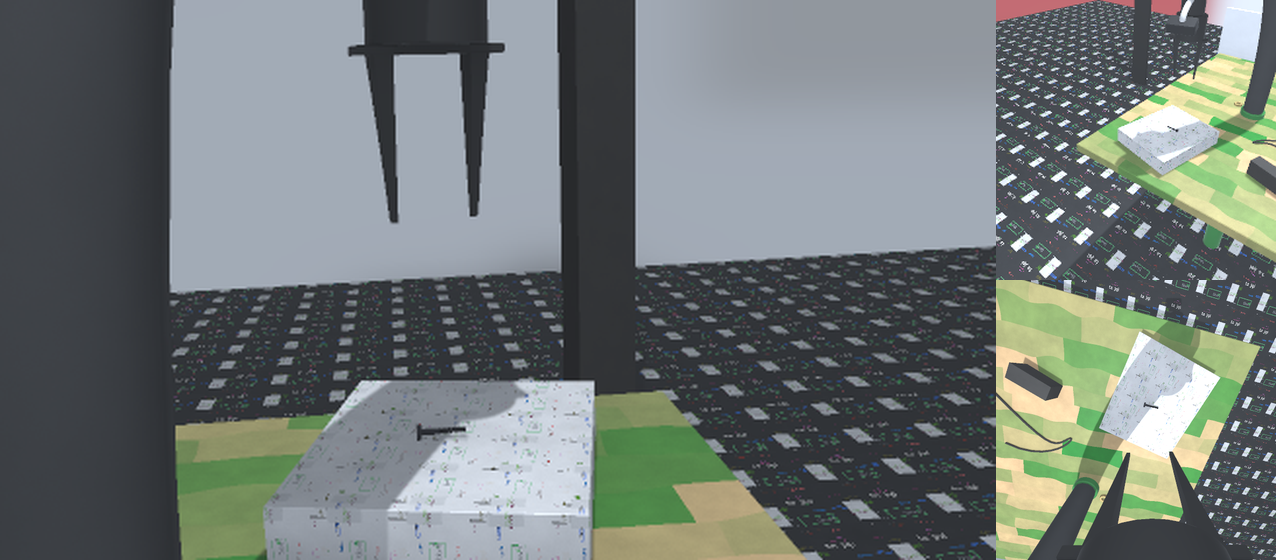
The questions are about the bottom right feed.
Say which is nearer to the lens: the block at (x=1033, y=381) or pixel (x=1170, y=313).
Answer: The block at (x=1033, y=381).
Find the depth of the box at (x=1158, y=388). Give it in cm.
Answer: 31.8 cm.
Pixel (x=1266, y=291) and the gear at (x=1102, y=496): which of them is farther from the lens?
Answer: Pixel (x=1266, y=291).
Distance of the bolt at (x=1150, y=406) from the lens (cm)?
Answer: 32.5 cm.
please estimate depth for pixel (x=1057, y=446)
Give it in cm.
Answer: 45.5 cm.
